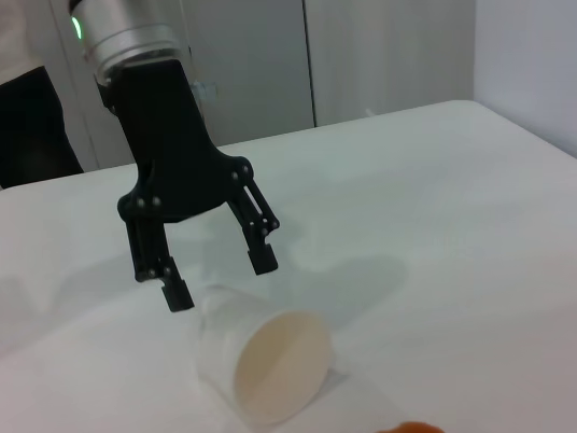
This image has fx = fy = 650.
[request] Please give distance of pixel x=473, y=152 from pixel x=329, y=97. [inches]
[reply] 41.1 inches
[request] Need to know if pixel x=329, y=97 is further from the camera than pixel x=473, y=152.
[reply] yes
[request] Which is further into the scene, pixel x=157, y=192 or pixel x=500, y=360?
[reply] pixel x=500, y=360
[request] Please report the distance between the lens and pixel x=308, y=385. [inches]
[reply] 16.8 inches
[request] I'd like to know the distance between pixel x=42, y=254 and pixel x=187, y=243. [inches]
[reply] 5.5 inches
[request] What's the z-distance of pixel x=187, y=243 from the camera (inches)?
[reply] 24.0 inches
[request] distance camera pixel x=42, y=254
[inches]
[reply] 24.2 inches
[request] Work out how far pixel x=308, y=385 is from pixel x=157, y=192. [inches]
[reply] 6.4 inches
